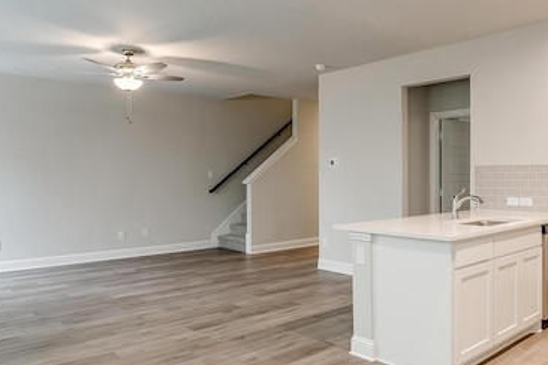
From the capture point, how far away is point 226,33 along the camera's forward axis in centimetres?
470

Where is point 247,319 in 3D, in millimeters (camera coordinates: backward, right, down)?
(-4314, -224, 1266)

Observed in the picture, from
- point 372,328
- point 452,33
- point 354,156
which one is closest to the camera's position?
point 372,328

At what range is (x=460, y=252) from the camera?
2.77 metres

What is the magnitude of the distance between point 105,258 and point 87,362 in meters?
4.51

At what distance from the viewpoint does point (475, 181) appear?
4677 millimetres

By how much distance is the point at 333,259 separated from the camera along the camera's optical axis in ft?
21.0

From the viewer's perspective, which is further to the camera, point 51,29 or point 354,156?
point 354,156

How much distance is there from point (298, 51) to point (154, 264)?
13.1 ft

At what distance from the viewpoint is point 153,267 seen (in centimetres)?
707

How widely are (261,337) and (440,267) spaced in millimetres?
1707

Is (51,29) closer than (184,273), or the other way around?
(51,29)

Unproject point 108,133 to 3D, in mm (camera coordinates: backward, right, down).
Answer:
(-7792, -2631, -790)

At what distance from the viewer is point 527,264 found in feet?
11.2

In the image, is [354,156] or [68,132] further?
[68,132]

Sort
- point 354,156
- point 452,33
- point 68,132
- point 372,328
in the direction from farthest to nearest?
point 68,132 > point 354,156 > point 452,33 > point 372,328

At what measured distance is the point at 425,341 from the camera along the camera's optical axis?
2.88 metres

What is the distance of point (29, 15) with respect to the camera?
4.32 meters

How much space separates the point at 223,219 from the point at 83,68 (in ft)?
12.4

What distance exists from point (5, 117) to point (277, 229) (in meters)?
4.48

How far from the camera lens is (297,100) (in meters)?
8.48

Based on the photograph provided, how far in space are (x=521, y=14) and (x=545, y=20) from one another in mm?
346

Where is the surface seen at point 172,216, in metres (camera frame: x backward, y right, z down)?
(-8.43, -1.75, 0.60)
